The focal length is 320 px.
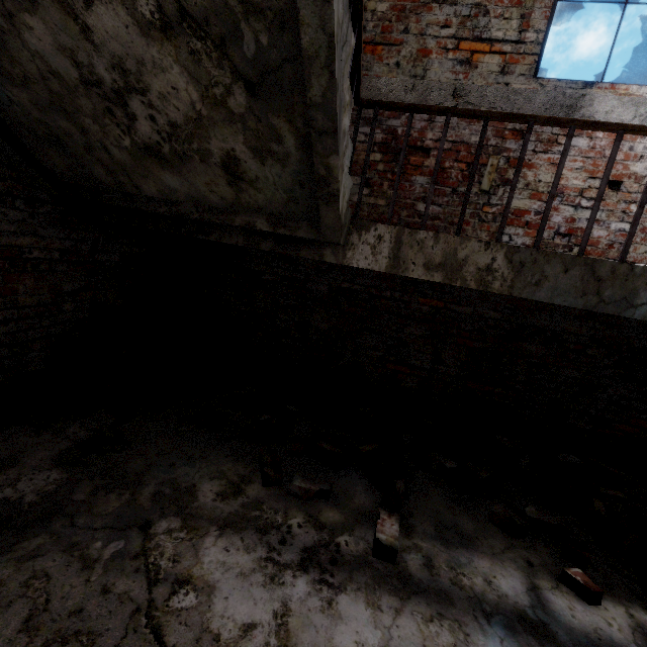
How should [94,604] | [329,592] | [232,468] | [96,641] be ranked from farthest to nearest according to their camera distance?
1. [232,468]
2. [329,592]
3. [94,604]
4. [96,641]

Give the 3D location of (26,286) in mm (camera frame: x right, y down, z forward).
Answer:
(-2356, -293, 2568)

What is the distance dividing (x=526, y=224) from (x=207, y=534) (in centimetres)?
394

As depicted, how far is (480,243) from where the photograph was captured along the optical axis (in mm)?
2141

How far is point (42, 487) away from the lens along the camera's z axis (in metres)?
1.80

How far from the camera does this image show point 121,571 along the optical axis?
145 cm

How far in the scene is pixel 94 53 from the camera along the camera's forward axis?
151 cm

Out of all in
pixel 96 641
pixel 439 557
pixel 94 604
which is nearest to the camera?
pixel 96 641

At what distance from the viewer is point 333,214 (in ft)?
6.29

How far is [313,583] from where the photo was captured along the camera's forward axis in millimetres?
1547

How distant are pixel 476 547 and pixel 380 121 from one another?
3957 mm

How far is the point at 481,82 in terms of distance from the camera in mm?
3338

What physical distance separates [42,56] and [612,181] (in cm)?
459

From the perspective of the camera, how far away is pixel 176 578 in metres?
1.46

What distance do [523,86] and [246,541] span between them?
4.57 meters

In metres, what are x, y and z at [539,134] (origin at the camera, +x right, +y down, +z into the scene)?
(2.21, -1.93, 3.31)

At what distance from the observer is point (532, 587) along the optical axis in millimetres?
1735

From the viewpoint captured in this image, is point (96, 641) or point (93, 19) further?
point (93, 19)

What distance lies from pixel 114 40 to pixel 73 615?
2397mm

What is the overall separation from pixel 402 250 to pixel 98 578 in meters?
2.38

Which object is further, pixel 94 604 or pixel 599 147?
pixel 599 147

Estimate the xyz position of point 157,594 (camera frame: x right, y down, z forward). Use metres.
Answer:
(-0.71, 1.16, 1.38)

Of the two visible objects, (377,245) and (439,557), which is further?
(377,245)
